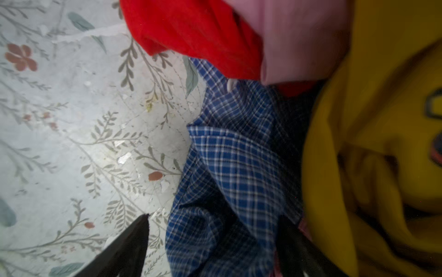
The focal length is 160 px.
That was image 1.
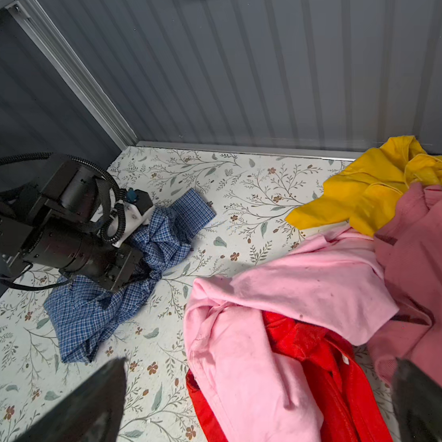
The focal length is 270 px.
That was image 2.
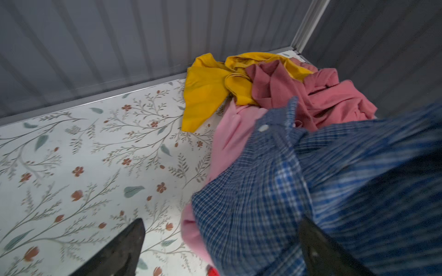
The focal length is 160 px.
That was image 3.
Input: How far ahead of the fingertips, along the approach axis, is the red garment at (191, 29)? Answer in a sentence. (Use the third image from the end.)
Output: Looking down the gripper's axis, the fingertips are behind the red garment at (191, 29) by 0.026 metres.
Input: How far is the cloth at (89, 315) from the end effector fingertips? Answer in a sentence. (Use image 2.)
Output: The distance from the fingertips to the cloth at (89, 315) is 0.419 metres.
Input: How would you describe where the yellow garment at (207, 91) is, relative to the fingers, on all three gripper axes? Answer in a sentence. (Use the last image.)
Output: Seen from the gripper's frame, the fingertips reach the yellow garment at (207, 91) by moving 0.026 metres left, 0.014 metres up and 0.317 metres forward.
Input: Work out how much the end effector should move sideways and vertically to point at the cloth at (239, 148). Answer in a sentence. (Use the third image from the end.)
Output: To face the cloth at (239, 148) head-on, the hand should translate 0.016 metres right and 0.039 metres up.
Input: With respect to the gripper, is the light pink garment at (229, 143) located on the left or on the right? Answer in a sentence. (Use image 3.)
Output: To line up with the light pink garment at (229, 143), the gripper must shift right.
